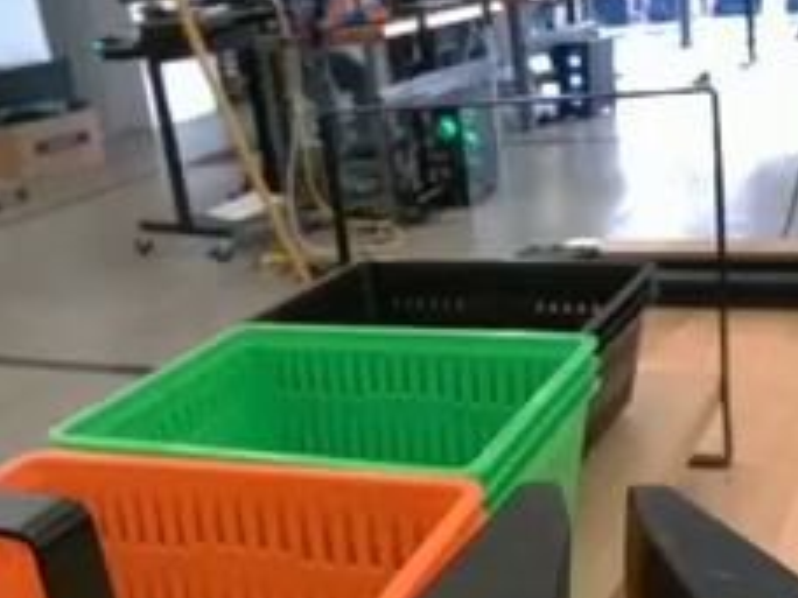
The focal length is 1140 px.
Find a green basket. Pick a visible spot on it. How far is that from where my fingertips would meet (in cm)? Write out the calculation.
Where the fingertips would meet: at (611, 541), depth: about 11.0 cm
Green basket: at (400, 400), depth: about 43.7 cm
Ahead = object depth - fingertip depth = 43.7 - 11.0 = 32.7 cm
Right of the fingertips: about -5.0 cm
Down from the fingertips: about 0.3 cm
Total distance = sqrt(ahead^2 + right^2 + down^2) = sqrt(32.7^2 + (-5.0)^2 + 0.3^2) = 33.1 cm
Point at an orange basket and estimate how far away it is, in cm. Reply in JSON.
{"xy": [299, 589], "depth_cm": 34.0}
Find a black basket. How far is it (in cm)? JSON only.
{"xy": [376, 295], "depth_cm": 56.8}
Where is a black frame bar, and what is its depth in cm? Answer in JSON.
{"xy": [33, 519], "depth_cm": 16.0}
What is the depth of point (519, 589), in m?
0.081
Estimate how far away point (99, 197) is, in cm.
569.0
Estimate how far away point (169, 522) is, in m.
0.351
